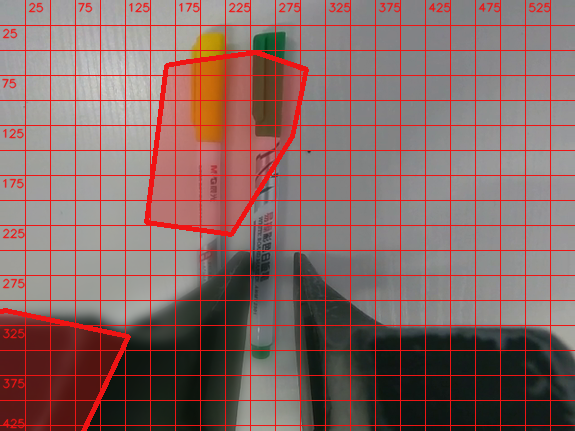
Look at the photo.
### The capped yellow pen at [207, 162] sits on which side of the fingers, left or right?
left

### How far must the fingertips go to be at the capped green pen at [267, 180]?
3.6 cm

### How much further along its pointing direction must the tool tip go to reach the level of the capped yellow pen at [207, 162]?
2.9 cm

